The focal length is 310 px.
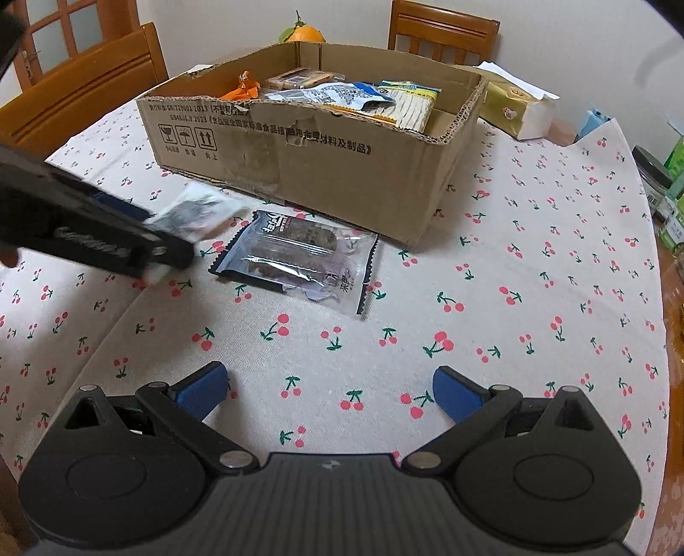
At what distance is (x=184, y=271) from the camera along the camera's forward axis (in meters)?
0.186

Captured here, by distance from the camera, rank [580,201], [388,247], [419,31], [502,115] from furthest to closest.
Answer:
1. [419,31]
2. [502,115]
3. [580,201]
4. [388,247]

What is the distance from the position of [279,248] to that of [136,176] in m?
0.195

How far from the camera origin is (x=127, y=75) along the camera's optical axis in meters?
0.416

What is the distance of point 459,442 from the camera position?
2.41 inches

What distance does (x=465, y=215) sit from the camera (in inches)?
8.71

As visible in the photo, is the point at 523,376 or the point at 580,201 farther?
the point at 580,201

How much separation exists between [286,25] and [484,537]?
1575 mm

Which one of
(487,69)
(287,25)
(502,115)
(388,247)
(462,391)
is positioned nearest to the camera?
(462,391)

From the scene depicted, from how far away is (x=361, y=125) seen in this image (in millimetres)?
143

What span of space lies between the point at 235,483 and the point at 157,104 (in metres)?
0.258

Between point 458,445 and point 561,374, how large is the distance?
0.462ft

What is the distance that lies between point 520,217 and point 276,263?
199 millimetres

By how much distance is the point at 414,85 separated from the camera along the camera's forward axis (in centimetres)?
28.8

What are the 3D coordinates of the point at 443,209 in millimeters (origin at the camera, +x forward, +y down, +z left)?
(224, -63, -85)

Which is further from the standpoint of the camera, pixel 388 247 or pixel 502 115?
pixel 502 115

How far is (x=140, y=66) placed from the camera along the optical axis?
42.5 cm

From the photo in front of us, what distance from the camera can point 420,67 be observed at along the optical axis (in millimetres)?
290

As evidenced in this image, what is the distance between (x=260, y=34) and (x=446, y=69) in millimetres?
1335

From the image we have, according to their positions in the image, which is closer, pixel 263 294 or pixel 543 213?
pixel 263 294

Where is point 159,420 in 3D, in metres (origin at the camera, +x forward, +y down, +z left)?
(0.067, 0.032, 0.043)

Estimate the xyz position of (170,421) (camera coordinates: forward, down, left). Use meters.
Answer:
(0.066, 0.032, 0.039)

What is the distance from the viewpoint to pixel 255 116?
166 mm
